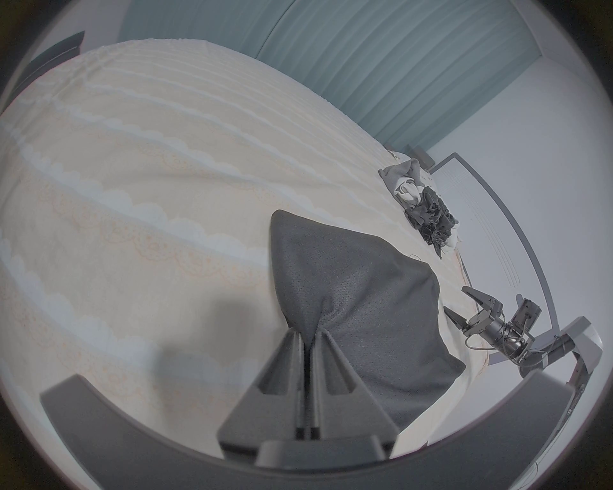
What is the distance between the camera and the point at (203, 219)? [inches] That's 4.1 inches.
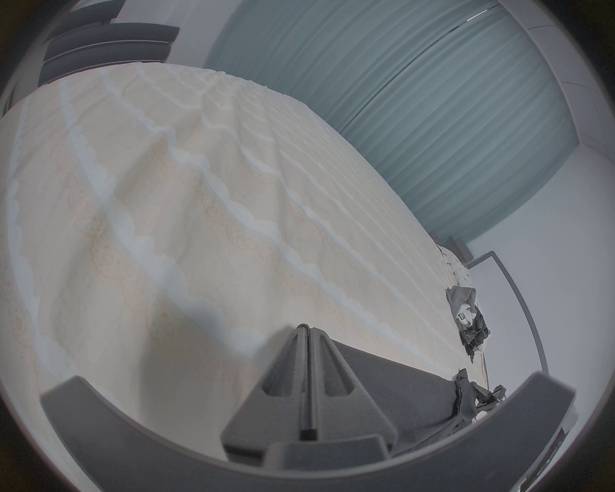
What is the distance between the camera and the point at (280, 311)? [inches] That's 4.2 inches.
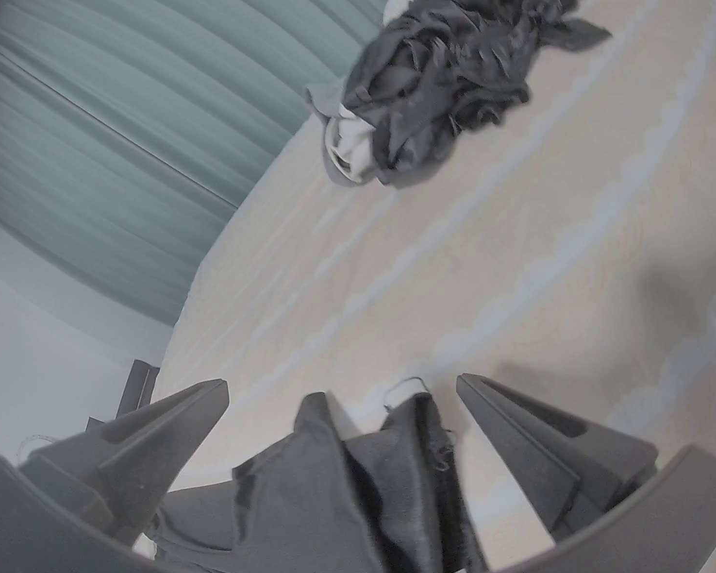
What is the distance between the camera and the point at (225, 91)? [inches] That's 37.9 inches.
